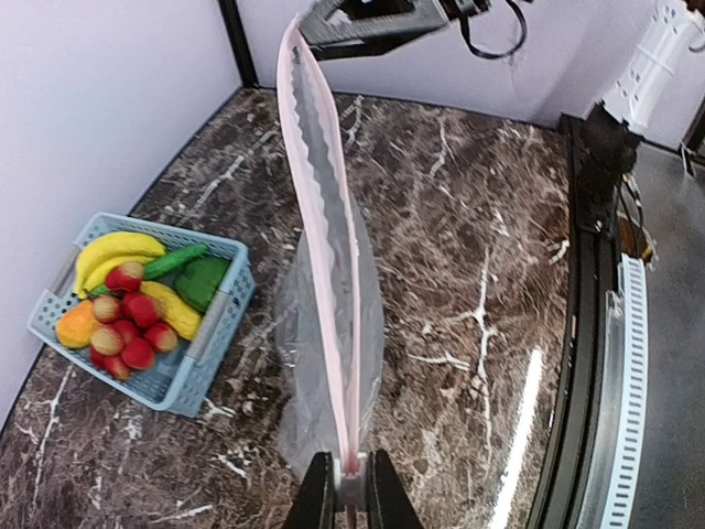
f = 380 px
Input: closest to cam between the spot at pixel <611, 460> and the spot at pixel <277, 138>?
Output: the spot at pixel <611, 460>
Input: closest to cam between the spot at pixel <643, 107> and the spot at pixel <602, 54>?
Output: the spot at pixel <643, 107>
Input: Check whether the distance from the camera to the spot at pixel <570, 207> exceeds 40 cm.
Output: yes
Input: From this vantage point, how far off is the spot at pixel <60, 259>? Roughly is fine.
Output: 50 cm
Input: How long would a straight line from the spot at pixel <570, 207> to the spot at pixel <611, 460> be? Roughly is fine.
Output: 37 cm
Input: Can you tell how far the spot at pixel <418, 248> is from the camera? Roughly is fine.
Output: 49 cm
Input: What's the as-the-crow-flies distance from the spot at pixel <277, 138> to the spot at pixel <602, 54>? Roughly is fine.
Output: 64 cm
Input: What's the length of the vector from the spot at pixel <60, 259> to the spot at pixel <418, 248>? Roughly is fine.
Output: 57 cm
